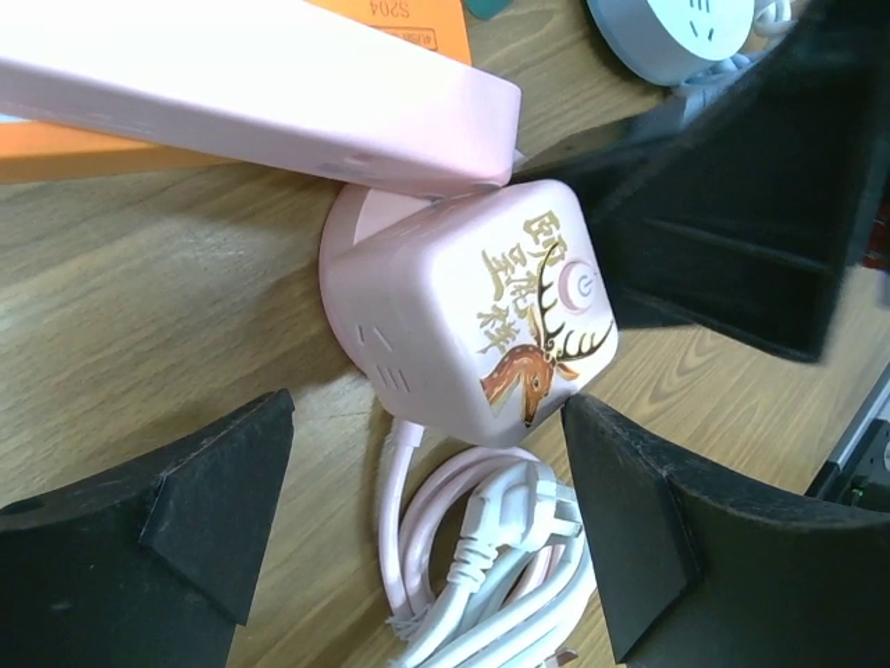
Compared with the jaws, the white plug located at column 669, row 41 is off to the right.
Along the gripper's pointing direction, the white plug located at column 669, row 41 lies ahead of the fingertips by 18.6 centimeters.
